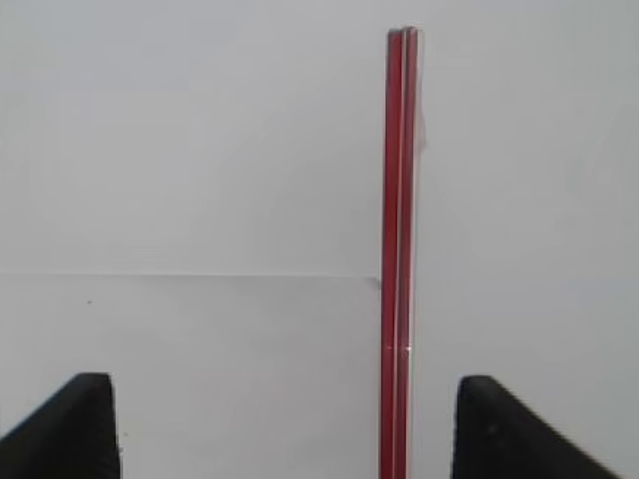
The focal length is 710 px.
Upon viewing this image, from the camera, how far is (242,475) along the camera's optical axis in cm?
28.4

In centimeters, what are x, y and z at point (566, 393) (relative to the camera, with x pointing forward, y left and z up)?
(27.4, -9.2, -5.7)

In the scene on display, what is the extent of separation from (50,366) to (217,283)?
75 millimetres

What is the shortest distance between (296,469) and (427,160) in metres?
0.131

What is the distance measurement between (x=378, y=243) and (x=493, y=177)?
4.7 centimetres

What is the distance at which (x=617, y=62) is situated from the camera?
0.252 metres

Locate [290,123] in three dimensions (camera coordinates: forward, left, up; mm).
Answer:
(258, 10, 42)

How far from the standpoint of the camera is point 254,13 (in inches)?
9.91

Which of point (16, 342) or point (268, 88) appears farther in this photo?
point (16, 342)

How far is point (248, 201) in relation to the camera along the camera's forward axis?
264mm

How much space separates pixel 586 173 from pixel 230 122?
5.05 inches

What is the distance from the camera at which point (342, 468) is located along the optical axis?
282 millimetres

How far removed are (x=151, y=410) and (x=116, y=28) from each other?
0.146m

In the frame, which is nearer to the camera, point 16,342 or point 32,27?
point 32,27

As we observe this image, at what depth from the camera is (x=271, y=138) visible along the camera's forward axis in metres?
0.260

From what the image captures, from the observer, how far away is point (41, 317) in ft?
0.902

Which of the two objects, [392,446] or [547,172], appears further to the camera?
[392,446]

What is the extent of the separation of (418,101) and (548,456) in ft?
0.593

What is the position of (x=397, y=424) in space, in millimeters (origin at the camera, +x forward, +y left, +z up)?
(278, -30, -71)

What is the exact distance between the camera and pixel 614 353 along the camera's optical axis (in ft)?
0.887

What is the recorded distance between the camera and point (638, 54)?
0.823 ft
